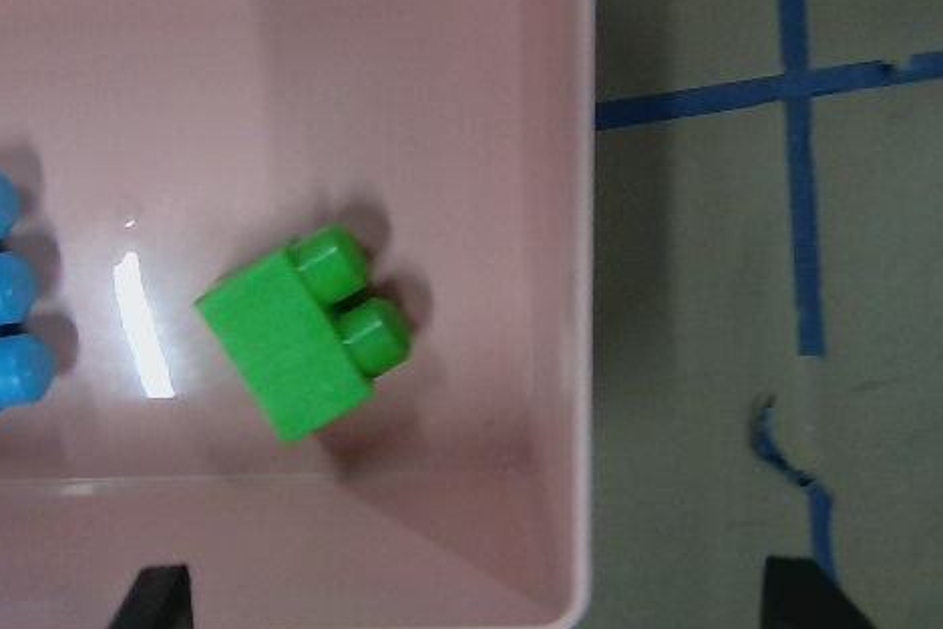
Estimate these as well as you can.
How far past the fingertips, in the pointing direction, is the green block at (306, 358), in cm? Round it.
17

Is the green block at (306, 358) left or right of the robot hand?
left

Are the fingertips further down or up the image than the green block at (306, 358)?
down

